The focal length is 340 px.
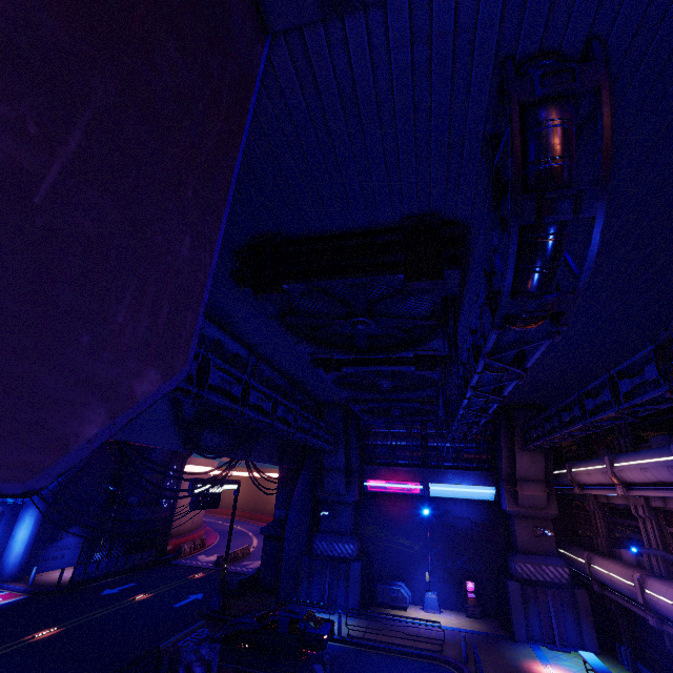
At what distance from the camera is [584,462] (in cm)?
1845

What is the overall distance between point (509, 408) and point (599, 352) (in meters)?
9.74

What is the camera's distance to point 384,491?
26422 mm

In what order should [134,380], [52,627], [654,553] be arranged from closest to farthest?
[134,380], [654,553], [52,627]

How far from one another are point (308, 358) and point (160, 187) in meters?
9.98

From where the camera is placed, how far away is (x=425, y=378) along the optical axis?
50.8ft

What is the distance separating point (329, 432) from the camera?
22.9 m

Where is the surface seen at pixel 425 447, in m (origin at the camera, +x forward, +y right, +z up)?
(25.95, 6.85, -8.56)

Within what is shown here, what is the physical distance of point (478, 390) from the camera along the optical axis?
9125 millimetres

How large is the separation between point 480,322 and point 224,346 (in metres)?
10.1

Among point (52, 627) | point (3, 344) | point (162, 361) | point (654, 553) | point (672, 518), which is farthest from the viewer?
point (52, 627)

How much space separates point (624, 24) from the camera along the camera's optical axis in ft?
13.2

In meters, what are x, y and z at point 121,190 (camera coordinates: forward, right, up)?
(1.89, -1.21, 0.82)

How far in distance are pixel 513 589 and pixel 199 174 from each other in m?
25.7

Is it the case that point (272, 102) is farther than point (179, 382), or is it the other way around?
point (272, 102)

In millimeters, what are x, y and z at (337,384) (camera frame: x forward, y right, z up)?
(15766, 25, -2242)

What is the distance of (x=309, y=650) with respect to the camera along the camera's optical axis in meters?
15.1

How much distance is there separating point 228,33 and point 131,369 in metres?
3.22

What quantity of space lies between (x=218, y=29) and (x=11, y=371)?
3244mm

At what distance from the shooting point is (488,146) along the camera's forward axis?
554cm

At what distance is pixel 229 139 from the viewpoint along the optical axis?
304cm

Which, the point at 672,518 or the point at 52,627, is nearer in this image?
the point at 672,518

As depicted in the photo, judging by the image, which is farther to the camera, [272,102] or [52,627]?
[52,627]
